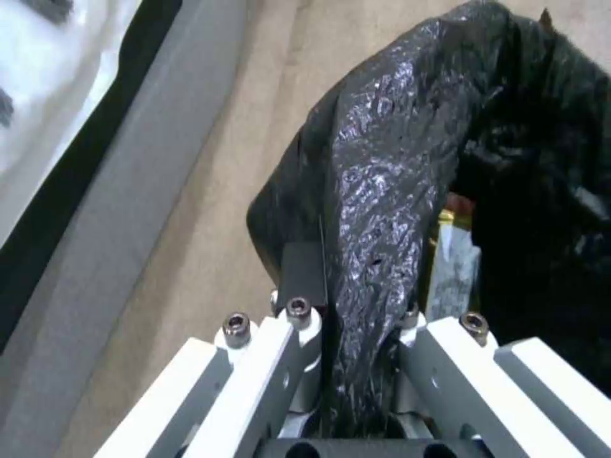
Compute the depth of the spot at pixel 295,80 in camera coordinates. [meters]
0.772 m.
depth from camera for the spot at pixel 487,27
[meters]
0.125 m.
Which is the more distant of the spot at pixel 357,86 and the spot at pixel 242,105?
The spot at pixel 242,105.
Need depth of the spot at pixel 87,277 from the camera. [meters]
0.450 m.
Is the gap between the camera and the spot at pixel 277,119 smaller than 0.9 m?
Yes.
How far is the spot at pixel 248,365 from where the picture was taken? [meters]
0.076 m.
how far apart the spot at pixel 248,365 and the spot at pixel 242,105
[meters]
0.734 m.
